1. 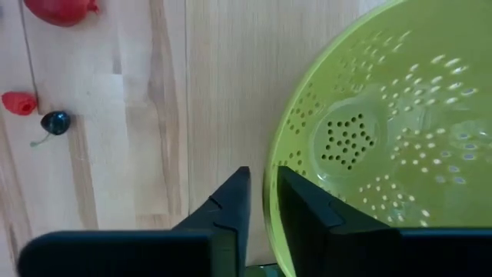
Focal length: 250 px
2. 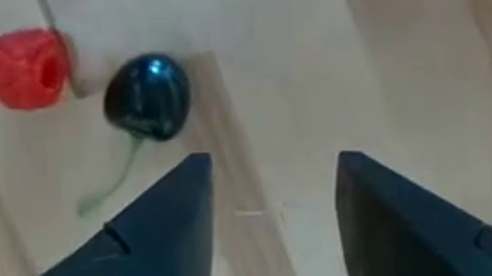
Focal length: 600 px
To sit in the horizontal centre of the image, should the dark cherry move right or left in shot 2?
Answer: right
